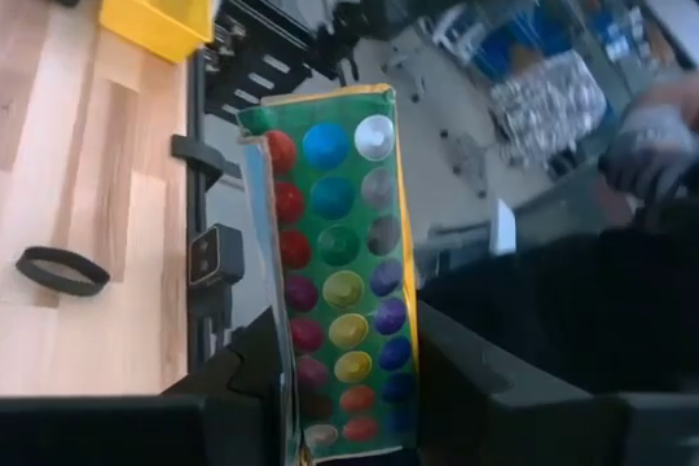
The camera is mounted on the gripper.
Tell me how wide the black loop clip is. Use centimetres.
Answer: 2.8 centimetres
What distance separates the black loop clip from the camera? Use centimetres.
Answer: 29.3 centimetres
